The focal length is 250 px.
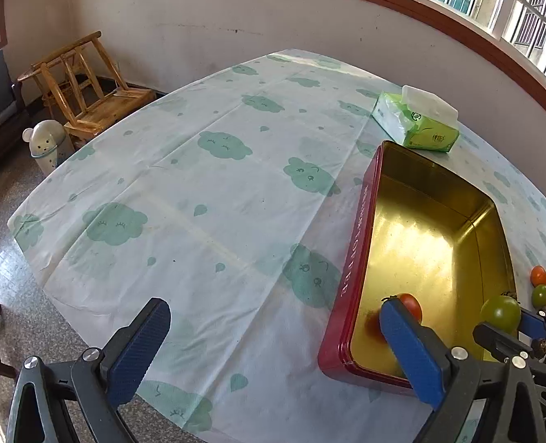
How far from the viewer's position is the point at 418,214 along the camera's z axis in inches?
10.12

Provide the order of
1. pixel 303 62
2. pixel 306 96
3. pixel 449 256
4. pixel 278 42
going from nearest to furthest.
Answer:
pixel 449 256 < pixel 306 96 < pixel 303 62 < pixel 278 42

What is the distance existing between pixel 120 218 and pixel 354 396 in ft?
0.801

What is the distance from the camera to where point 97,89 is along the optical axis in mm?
869

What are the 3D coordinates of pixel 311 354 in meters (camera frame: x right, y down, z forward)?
(0.027, 0.094, 0.158)

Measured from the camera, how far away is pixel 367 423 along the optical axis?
0.128 meters

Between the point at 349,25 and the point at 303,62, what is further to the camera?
the point at 349,25

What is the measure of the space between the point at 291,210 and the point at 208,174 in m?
0.093

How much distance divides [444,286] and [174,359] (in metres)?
0.251

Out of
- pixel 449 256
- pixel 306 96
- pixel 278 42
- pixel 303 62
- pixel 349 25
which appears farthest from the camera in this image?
pixel 278 42

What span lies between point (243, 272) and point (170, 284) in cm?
5.8

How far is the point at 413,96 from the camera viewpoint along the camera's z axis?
0.968 ft

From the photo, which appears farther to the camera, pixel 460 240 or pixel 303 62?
pixel 303 62

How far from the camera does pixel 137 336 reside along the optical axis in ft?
0.245

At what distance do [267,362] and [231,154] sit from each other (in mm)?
213

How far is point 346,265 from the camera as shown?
0.639ft

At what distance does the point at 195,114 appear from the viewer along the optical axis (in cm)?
31.6

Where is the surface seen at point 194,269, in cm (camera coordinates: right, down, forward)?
(-6.1, 3.7, 18.6)

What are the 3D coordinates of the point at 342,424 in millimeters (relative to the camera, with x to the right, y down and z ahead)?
(48, 141, 128)

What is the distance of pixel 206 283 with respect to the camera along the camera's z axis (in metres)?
0.180

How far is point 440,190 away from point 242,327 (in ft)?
0.901

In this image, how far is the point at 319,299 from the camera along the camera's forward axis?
0.605 feet

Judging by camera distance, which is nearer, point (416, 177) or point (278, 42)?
point (416, 177)
